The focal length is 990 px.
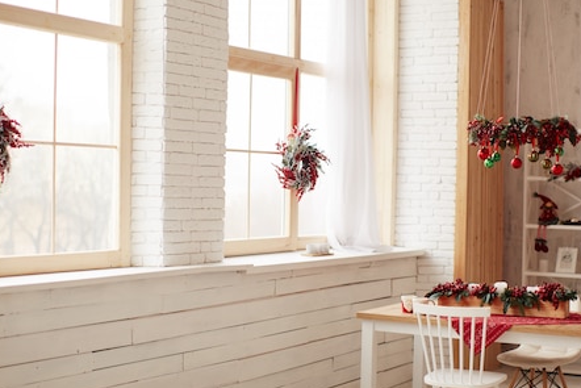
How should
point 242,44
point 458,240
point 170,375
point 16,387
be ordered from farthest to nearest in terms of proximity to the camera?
point 458,240 > point 242,44 > point 170,375 > point 16,387

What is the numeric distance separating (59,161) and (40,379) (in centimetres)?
130

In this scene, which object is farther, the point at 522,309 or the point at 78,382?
the point at 522,309

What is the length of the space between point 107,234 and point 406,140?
3.65 m

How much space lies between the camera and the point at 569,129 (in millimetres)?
6157

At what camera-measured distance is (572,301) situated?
648 cm

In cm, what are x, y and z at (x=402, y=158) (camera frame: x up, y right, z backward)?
(32, 101, -890)

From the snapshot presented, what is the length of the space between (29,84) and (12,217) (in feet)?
2.42

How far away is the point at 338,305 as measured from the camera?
759cm

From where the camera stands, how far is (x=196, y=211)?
6300mm

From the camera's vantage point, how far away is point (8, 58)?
17.7 feet

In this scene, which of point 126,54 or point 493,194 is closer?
point 126,54

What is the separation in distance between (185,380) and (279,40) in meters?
2.92

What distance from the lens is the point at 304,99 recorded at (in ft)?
26.4

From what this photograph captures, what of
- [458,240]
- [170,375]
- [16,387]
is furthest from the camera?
[458,240]

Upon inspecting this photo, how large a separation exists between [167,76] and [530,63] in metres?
4.63

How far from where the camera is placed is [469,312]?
5.80 metres

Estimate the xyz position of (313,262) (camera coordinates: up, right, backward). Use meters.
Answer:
(-0.49, 0.17, -7.14)

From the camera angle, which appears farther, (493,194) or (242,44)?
(493,194)

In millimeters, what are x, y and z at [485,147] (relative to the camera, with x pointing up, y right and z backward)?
(293, 1242, -6324)

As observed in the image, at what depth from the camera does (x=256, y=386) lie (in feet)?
21.9

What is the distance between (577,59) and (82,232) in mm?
5405

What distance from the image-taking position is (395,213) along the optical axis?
892 centimetres
